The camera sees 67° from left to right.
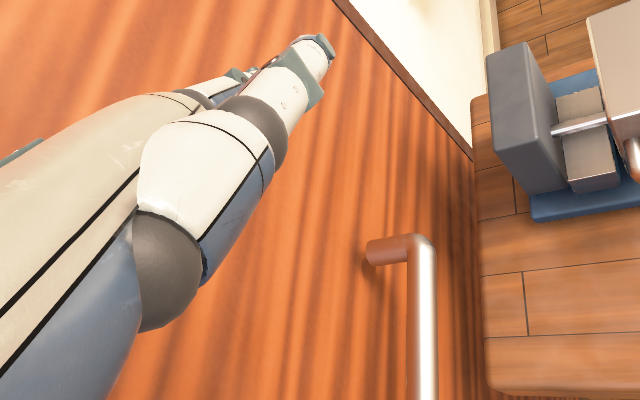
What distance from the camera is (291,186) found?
0.48m

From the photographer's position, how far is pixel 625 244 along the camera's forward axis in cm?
55.0

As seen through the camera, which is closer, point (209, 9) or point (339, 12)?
point (209, 9)

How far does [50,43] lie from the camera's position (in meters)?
0.31

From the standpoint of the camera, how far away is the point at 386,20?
1.14 metres

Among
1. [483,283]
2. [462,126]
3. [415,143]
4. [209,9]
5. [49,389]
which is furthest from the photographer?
[462,126]

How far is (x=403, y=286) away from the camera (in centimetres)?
62.2

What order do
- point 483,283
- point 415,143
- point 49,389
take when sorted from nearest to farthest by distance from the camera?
point 49,389, point 483,283, point 415,143

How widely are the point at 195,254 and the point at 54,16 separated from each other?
0.31 m

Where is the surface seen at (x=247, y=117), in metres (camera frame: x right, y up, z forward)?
(-0.017, 0.019, 0.112)

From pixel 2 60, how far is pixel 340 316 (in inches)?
14.28

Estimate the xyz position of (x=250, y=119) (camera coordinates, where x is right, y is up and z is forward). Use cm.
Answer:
(-1.6, 1.9, 11.2)

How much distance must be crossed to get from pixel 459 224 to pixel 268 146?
75.9 centimetres

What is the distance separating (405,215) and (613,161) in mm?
255

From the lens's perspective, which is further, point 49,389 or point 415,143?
point 415,143

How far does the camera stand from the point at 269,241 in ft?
1.44

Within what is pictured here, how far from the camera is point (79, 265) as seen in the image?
0.07 meters

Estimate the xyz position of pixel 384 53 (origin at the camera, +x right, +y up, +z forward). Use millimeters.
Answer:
(96, 218, 717)

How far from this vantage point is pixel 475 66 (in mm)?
1675

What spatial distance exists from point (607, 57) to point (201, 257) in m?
0.53

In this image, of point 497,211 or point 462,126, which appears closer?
point 497,211

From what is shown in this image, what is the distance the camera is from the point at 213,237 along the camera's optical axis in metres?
0.09
